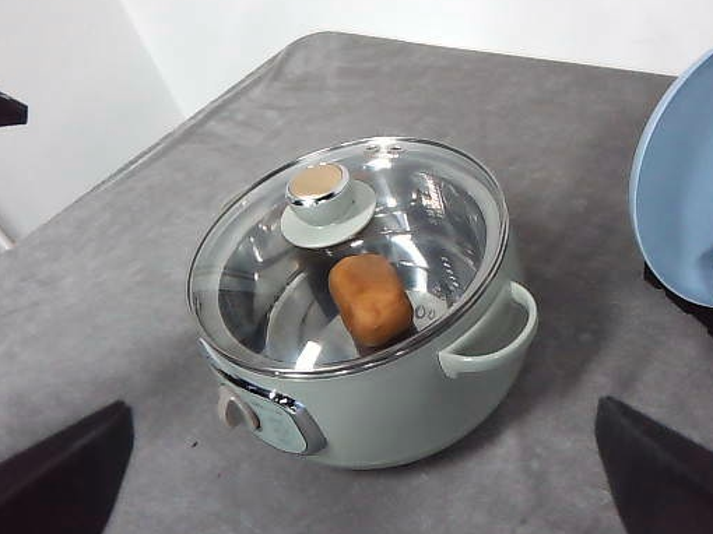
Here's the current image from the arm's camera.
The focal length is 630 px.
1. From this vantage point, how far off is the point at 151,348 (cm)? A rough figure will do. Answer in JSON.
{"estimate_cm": 64}
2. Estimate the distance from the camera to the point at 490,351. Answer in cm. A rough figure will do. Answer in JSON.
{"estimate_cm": 40}
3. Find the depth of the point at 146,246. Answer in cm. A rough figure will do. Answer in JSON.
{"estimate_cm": 77}
